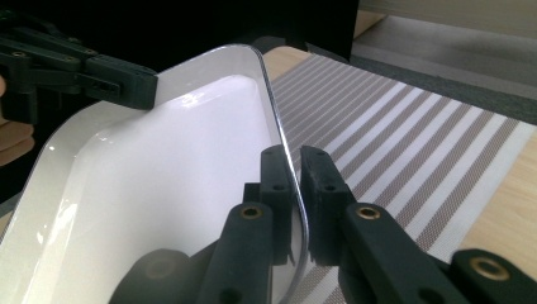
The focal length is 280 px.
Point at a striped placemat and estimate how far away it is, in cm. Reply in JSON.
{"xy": [423, 150], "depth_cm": 28.7}
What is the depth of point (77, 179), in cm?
18.9
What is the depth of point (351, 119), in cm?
33.5
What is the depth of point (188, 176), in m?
0.163
